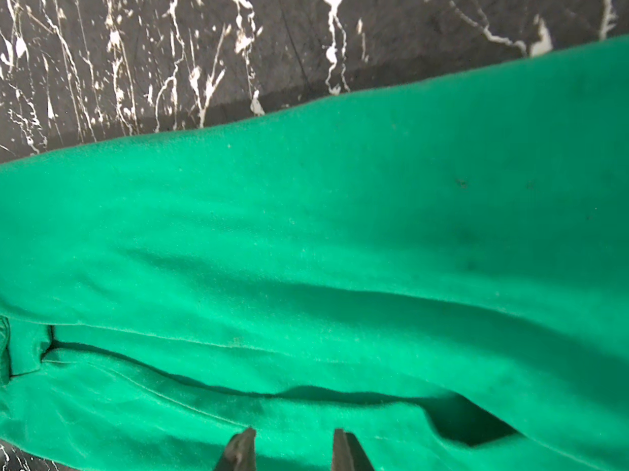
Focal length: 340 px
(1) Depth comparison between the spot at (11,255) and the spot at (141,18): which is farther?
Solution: The more distant is the spot at (11,255).
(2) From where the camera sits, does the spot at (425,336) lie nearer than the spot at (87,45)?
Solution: Yep
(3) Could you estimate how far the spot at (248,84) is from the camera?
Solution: I'd estimate 5.7 inches.
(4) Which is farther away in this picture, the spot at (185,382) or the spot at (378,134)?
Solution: That would be the spot at (185,382).
